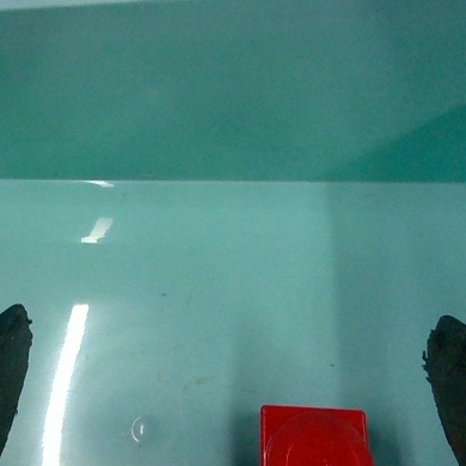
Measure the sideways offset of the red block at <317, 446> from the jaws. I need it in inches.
From here, 1.0 in to the right.
